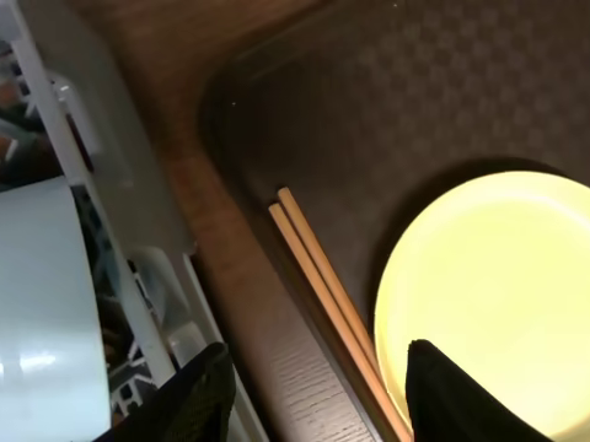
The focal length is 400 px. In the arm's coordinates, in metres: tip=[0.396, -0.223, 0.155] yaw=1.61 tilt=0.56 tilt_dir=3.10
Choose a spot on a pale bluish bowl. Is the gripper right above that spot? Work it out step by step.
Pale bluish bowl: pixel (0, 321)
Where the gripper would land: (295, 300)
Error right in the image ≈ -0.098 m
Error up in the image ≈ 0.003 m
Image right, in the arm's axes = (cos(yaw), sin(yaw)) = (cos(1.61), sin(1.61)) = (-0.039, 0.999)
Image up, in the arm's axes = (-sin(yaw), cos(yaw)) = (-0.999, -0.039)
Move = error right · image right + error up · image up = -0.098 · (-0.039, 0.999) + 0.003 · (-0.999, -0.039) = (0.001, -0.098) m
New position = tip + move = (0.396, -0.223) + (0.001, -0.098) = (0.397, -0.321) m
Distance to move = √(0.001² + (-0.098)²) = 0.098 m
Lined up (within 0.02 m)? 0.098 ≥ 0.02, so no
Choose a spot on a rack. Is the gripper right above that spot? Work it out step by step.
Rack: pixel (100, 160)
Where the gripper would land: (295, 300)
Error right in the image ≈ -0.089 m
Error up in the image ≈ 0.068 m
Image right, in the arm's axes = (cos(yaw), sin(yaw)) = (cos(1.61), sin(1.61)) = (-0.039, 0.999)
Image up, in the arm's axes = (-sin(yaw), cos(yaw)) = (-0.999, -0.039)
Move = error right · image right + error up · image up = -0.089 · (-0.039, 0.999) + 0.068 · (-0.999, -0.039) = (-0.064, -0.092) m
New position = tip + move = (0.396, -0.223) + (-0.064, -0.092) = (0.332, -0.315) m
Distance to move = √((-0.064)² + (-0.092)²) = 0.112 m
Lined up (within 0.02 m)? 0.112 ≥ 0.02, so no
